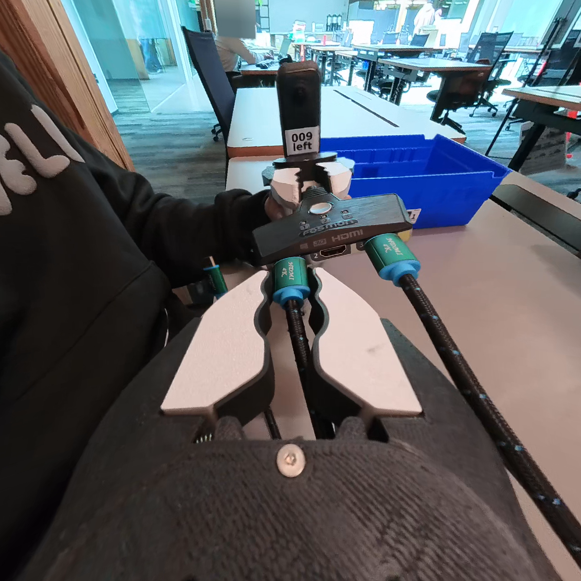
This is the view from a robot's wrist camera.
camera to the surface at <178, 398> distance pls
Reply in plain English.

Along the camera's viewing axis, the surface at <178, 398> is 2.6 in out.

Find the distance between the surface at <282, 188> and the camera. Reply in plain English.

The distance from the camera to the surface at <282, 188> is 8.1 in.

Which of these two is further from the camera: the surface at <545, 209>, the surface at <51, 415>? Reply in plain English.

Measured from the camera, the farther of the surface at <545, 209> and the surface at <51, 415> is the surface at <545, 209>.

